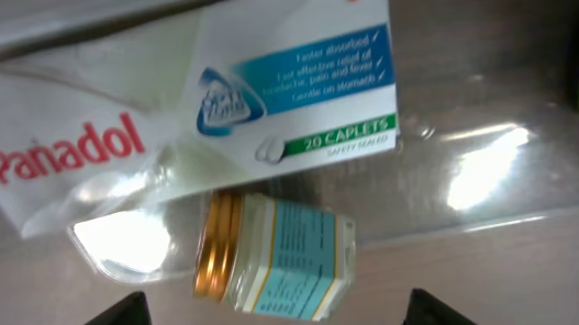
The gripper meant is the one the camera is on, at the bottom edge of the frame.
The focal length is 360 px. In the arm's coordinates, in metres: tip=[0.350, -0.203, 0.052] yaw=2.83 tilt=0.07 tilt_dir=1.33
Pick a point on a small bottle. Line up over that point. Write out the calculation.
Small bottle: at (276, 251)
Spot straight below the gripper: (278, 258)
Error right in the image ~ -0.001 m
Error up in the image ~ 0.001 m
Image right, in the arm's axes = (cos(yaw), sin(yaw)) = (cos(2.83), sin(2.83)) = (-0.952, 0.307)
Image up, in the arm's axes = (-sin(yaw), cos(yaw)) = (-0.307, -0.952)
Move = error right * image right + error up * image up = -0.001 * (-0.952, 0.307) + 0.001 * (-0.307, -0.952) = (0.001, -0.001) m
Goal = tip + move = (0.350, -0.203) + (0.001, -0.001) = (0.351, -0.204) m
Distance to move = sqrt(0.001**2 + (-0.001)**2) = 0.001 m
Lined up before moving (within 0.02 m)? 0.001 < 0.02, so yes
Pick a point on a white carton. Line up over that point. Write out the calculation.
White carton: at (232, 94)
Spot straight below the gripper: (278, 258)
Error right in the image ~ -0.012 m
Error up in the image ~ 0.052 m
Image right, in the arm's axes = (cos(yaw), sin(yaw)) = (cos(2.83), sin(2.83)) = (-0.952, 0.307)
Image up, in the arm's axes = (-sin(yaw), cos(yaw)) = (-0.307, -0.952)
Move = error right * image right + error up * image up = -0.012 * (-0.952, 0.307) + 0.052 * (-0.307, -0.952) = (-0.005, -0.053) m
Goal = tip + move = (0.350, -0.203) + (-0.005, -0.053) = (0.345, -0.256) m
Distance to move = sqrt((-0.005)**2 + (-0.053)**2) = 0.053 m
Lined up before moving (within 0.02 m)? 0.053 >= 0.02, so no
